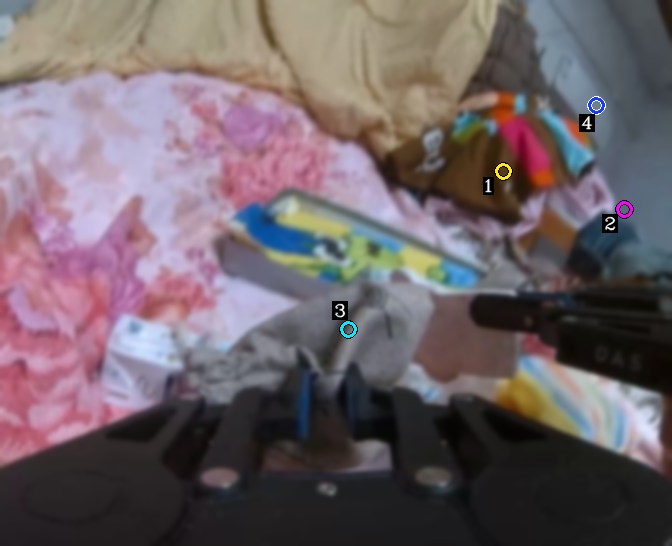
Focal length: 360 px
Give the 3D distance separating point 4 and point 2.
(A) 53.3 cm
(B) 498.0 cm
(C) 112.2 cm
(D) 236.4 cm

C

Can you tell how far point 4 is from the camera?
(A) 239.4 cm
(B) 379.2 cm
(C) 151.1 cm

C

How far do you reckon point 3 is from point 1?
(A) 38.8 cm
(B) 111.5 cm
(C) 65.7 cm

C

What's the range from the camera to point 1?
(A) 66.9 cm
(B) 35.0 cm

A

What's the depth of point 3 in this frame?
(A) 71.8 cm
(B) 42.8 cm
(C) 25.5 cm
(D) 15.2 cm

D

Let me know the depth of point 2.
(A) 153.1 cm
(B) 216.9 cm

B

